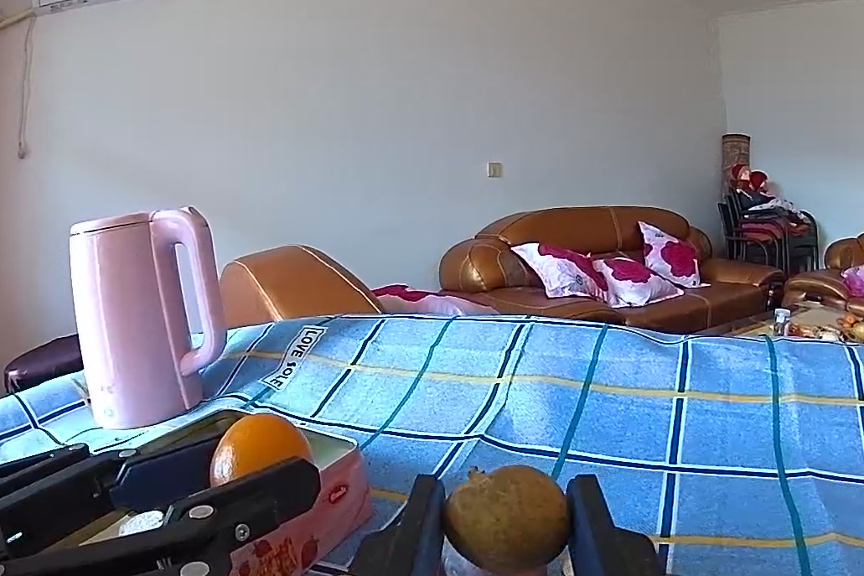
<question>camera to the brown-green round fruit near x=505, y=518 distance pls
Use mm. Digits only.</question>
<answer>105</answer>
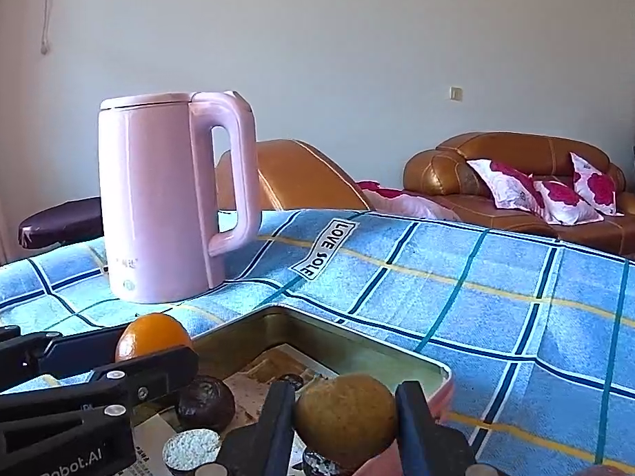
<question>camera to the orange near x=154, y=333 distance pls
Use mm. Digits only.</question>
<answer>176</answer>
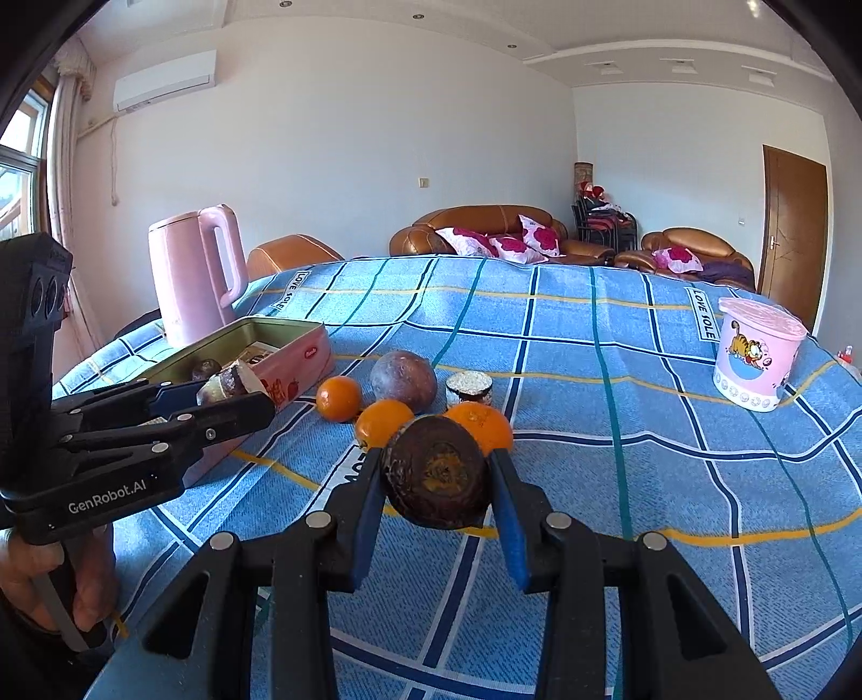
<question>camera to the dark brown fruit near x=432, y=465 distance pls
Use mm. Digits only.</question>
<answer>102</answer>
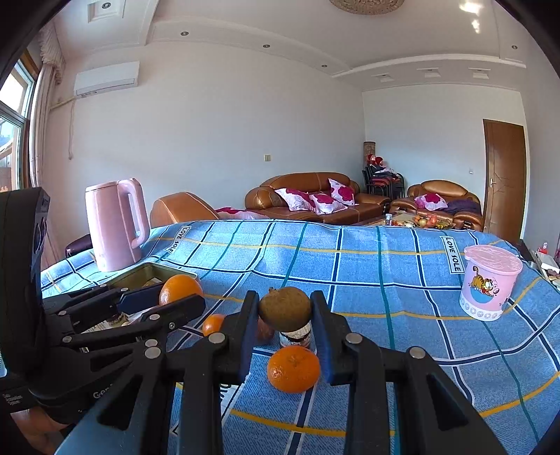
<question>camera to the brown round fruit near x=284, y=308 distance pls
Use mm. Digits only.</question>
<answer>105</answer>
